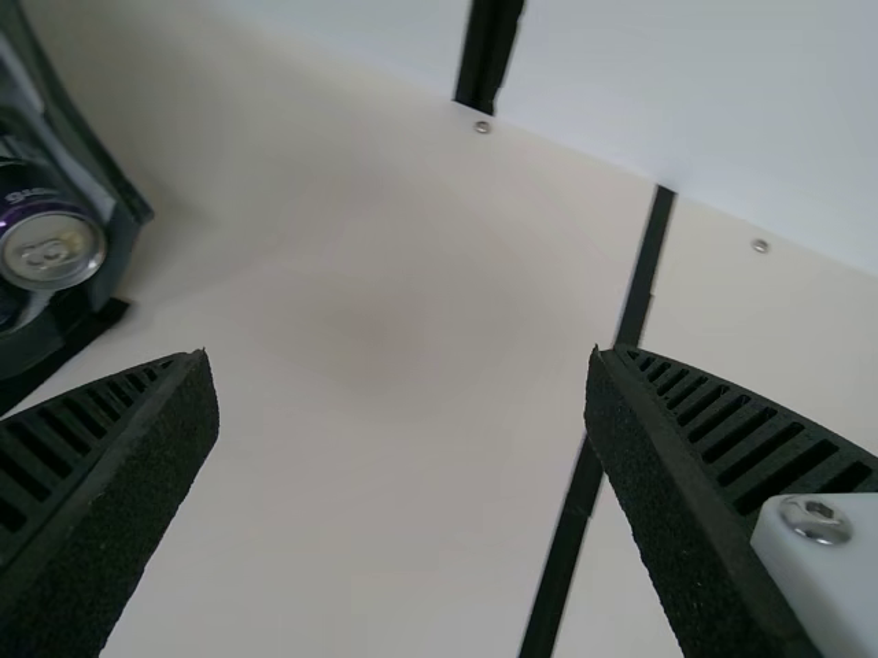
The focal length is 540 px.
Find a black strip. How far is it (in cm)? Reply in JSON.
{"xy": [491, 28], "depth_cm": 41.3}
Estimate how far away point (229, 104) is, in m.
0.439
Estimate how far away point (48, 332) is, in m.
0.324
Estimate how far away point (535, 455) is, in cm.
34.4
